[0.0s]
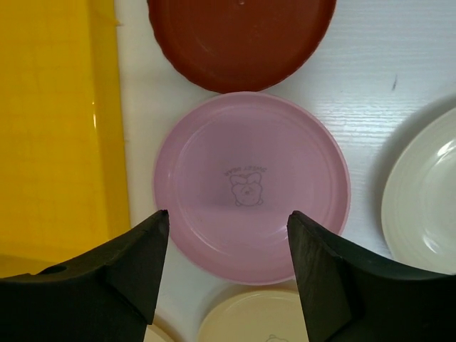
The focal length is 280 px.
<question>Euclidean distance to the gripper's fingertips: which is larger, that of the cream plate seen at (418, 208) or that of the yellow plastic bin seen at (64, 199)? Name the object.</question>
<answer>the yellow plastic bin</answer>
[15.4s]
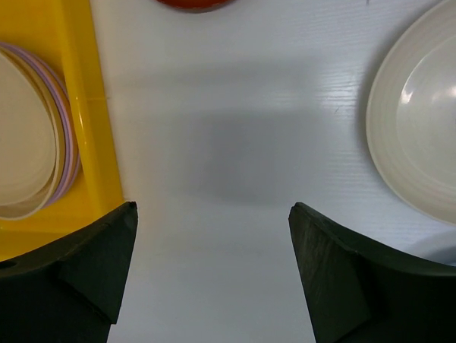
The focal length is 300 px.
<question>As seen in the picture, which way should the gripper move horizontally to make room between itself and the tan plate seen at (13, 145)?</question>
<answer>right</answer>
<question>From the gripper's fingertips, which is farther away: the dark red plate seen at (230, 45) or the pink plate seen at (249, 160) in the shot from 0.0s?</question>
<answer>the dark red plate</answer>
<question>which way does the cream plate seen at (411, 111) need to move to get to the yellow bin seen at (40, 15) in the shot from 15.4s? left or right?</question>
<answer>left</answer>
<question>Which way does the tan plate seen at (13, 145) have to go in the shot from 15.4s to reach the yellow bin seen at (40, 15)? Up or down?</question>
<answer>up</answer>
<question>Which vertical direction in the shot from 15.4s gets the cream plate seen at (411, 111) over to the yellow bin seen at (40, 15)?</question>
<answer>up</answer>
